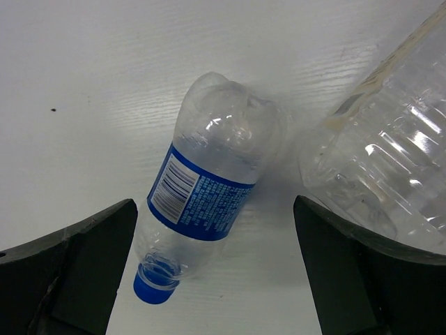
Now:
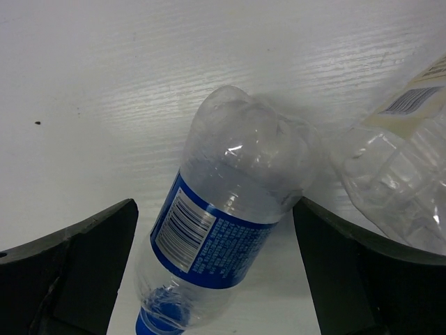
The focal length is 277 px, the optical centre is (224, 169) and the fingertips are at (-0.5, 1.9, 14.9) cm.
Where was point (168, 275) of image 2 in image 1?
[161, 227]
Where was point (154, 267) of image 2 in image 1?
[150, 223]
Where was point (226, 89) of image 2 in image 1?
[210, 75]
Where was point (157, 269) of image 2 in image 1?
[153, 224]
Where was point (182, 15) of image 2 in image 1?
[178, 17]
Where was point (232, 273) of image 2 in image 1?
[214, 227]
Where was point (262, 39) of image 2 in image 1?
[244, 37]
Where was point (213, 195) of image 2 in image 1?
[197, 157]
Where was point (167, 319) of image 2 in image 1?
[161, 270]
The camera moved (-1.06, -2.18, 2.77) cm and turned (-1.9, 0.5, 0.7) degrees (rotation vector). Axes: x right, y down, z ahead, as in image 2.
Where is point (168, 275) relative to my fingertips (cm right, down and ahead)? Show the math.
In image 1: (161, 227)
Lens distortion: small
Without the rotation = (161, 227) rotated by (1.9, -0.5, -0.7) degrees = (160, 218)
Shift in y = 218 − 275 = -57 px
Pixels from centre = 218 − 169 = 49 px
Depth = (focal length × move down − pixels from centre × move ahead) / shift = (277 × (-2.18) − 49 × 2.77) / (-57) = (-603.86 − 135.73) / (-57) = -739.59 / (-57) = 13.0 cm
Right of the camera = (x − centre x) × depth / focal length = (168 − 224) × 13.0 / 277 = -2.6 cm
Down from the camera = (y − centre y) × depth / focal length = (275 − 169) × 13.0 / 277 = 5.0 cm
Offset = (right, down, depth) − fingertips = (-2.6, 5.0, 13.0) − (-0.5, 1.9, 14.9) = (-2.1, 3.1, -1.9) cm
Between the fingers? maybe
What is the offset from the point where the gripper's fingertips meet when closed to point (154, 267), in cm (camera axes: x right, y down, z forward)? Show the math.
In image 1: (150, 223)
Lens distortion: small
Without the rotation = (150, 223) rotated by (1.9, -0.5, -0.7) degrees = (148, 215)
Shift in y = 215 − 267 = -52 px
Pixels from centre = 215 − 169 = 46 px
Depth = (focal length × move down − pixels from centre × move ahead) / shift = (277 × (-2.18) − 46 × 2.77) / (-52) = (-603.86 − 127.42) / (-52) = -731.28 / (-52) = 14.1 cm
Right of the camera = (x − centre x) × depth / focal length = (154 − 224) × 14.1 / 277 = -3.6 cm
Down from the camera = (y − centre y) × depth / focal length = (267 − 169) × 14.1 / 277 = 5.0 cm
Offset = (right, down, depth) − fingertips = (-3.6, 5.0, 14.1) − (-0.5, 1.9, 14.9) = (-3.1, 3.1, -0.8) cm
Between the fingers? maybe
